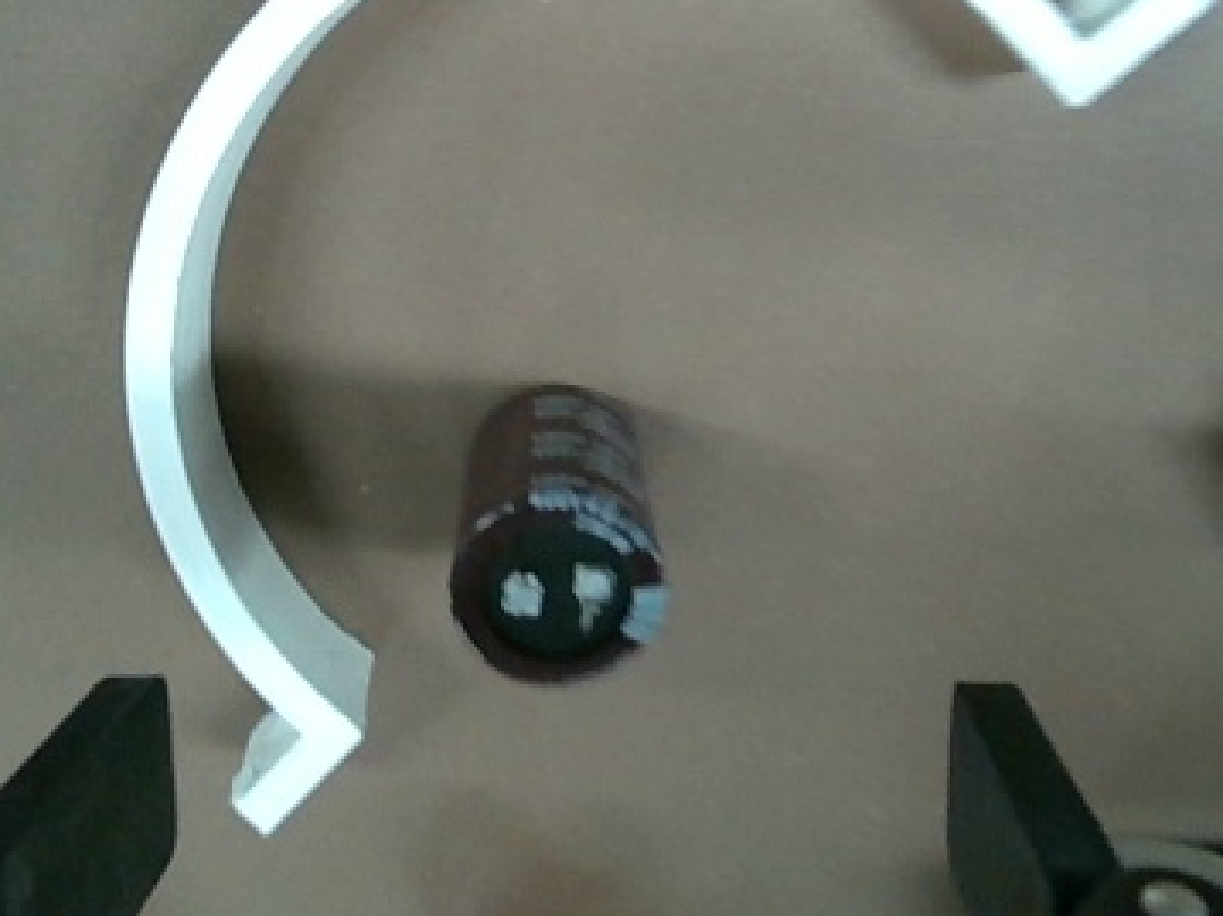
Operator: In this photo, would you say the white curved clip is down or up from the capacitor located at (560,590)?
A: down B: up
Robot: B
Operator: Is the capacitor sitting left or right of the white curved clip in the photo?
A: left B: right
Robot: A
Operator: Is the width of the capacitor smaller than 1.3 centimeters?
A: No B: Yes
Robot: A
